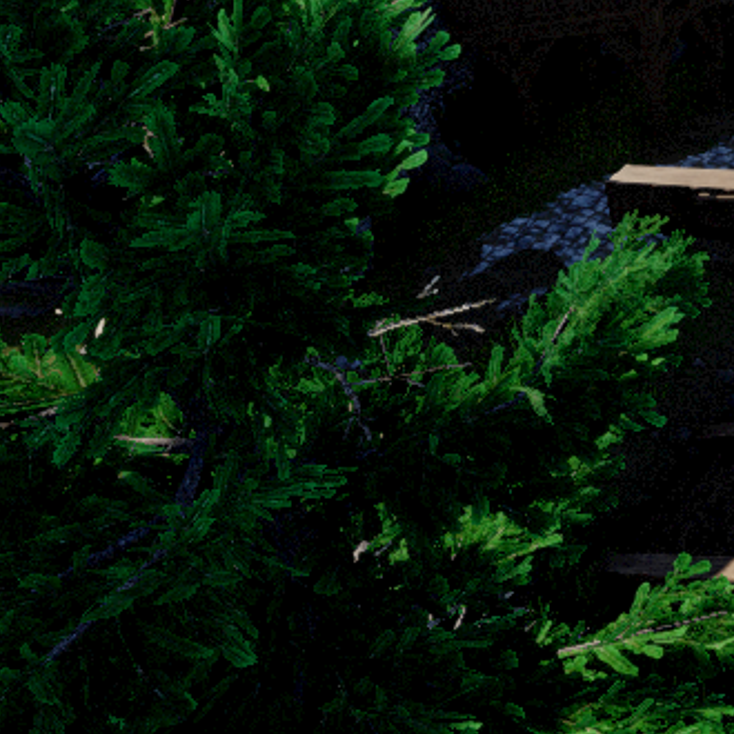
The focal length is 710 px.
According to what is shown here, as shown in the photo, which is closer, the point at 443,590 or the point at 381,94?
the point at 381,94

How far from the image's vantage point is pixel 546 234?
49.0 feet

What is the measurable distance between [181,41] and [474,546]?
400 cm

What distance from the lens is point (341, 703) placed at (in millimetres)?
2396

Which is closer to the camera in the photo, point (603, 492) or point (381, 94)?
point (381, 94)

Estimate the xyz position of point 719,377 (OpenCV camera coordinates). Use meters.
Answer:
(6.06, 0.19, 11.68)

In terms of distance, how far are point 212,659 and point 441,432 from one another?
1350mm

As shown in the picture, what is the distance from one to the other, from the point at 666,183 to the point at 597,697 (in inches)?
114

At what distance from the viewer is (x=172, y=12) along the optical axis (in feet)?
7.49

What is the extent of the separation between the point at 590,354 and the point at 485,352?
1099 cm

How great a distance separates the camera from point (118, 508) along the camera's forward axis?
7.98 feet

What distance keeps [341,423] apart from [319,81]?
6.01 feet

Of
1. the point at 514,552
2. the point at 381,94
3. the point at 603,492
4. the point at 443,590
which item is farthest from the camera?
the point at 603,492

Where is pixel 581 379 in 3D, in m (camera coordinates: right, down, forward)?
(0.71, 0.04, 2.28)

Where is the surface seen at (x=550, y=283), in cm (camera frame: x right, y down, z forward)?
(368, -163, 1375)

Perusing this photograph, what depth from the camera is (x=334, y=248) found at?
186cm

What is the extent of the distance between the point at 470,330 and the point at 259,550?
35.4 ft

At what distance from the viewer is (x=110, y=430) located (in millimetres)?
1980

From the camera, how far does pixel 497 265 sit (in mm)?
14940

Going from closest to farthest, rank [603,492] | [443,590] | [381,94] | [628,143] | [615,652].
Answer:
[381,94]
[443,590]
[615,652]
[603,492]
[628,143]

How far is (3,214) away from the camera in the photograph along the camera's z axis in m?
2.35

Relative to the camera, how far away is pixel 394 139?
193 centimetres

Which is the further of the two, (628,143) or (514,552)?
(628,143)
